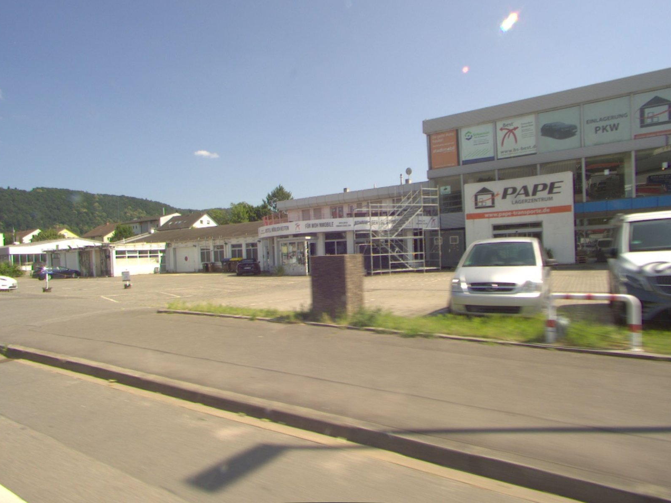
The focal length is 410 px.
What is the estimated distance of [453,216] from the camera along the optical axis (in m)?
30.8

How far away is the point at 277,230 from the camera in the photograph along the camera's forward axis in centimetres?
3158

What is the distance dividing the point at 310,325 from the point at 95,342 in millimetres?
3666

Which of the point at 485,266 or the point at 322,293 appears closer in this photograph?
the point at 322,293

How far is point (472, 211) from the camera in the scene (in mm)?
28787

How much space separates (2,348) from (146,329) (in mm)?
2476

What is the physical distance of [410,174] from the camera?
40.1 metres

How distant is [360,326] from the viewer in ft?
22.7

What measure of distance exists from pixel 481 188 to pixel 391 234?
7373 mm

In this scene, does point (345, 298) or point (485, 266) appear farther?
point (485, 266)

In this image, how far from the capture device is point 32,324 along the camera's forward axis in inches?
355

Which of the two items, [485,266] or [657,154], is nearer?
[485,266]

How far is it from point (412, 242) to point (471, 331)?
973 inches

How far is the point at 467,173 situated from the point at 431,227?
4.53 metres

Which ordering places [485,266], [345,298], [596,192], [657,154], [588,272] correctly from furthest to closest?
[596,192], [657,154], [588,272], [485,266], [345,298]

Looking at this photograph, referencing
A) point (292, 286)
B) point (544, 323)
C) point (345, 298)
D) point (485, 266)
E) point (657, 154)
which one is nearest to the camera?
point (544, 323)

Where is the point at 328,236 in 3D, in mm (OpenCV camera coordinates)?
(-517, -1096, 30542)

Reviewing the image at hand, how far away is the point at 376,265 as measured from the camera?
28.5m

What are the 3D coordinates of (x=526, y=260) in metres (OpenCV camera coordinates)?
(4.21, 0.18, 9.11)

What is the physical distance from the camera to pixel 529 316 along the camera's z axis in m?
6.78

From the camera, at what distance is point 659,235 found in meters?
9.42

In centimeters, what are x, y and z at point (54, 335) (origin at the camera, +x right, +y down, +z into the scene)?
(-533, 153, 771)

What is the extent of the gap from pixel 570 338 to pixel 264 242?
3599 cm
